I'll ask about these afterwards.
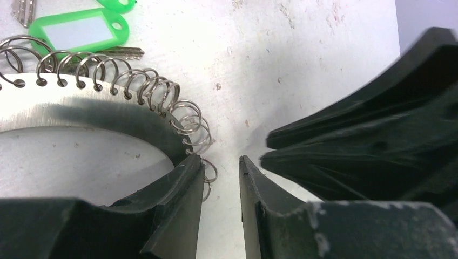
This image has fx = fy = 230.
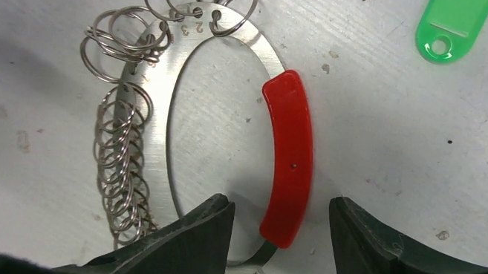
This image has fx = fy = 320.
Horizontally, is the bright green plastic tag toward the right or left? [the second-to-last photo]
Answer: left
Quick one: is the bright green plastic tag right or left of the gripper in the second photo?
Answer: right
